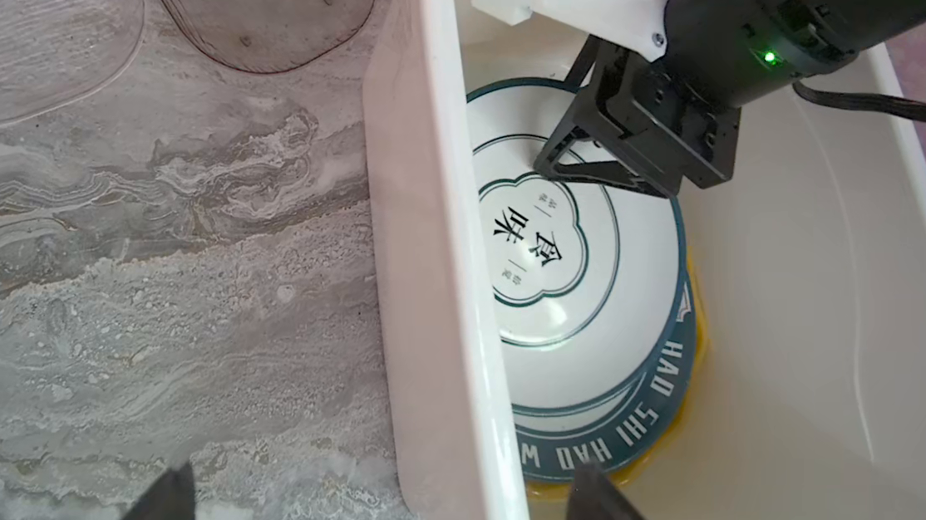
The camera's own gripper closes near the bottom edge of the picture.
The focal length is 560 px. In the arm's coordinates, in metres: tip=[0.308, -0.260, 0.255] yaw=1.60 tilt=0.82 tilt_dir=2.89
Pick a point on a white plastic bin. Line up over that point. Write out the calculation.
White plastic bin: at (839, 488)
Where the gripper would land: (262, 408)
Error right in the image ≈ 0.262 m
Error up in the image ≈ -0.034 m
Image right, in the arm's axes = (cos(yaw), sin(yaw)) = (cos(1.60), sin(1.60)) = (-0.029, 1.000)
Image up, in the arm's axes = (-sin(yaw), cos(yaw)) = (-1.000, -0.029)
Move = error right × image right + error up × image up = 0.262 × (-0.029, 1.000) + (-0.034) × (-1.000, -0.029) = (0.026, 0.263) m
Target = tip + move = (0.308, -0.260) + (0.026, 0.263) = (0.334, 0.003) m
Length of the move = √(0.026² + 0.263²) = 0.264 m
Lined up before moving (within 0.02 m)? 0.264 ≥ 0.02, so no
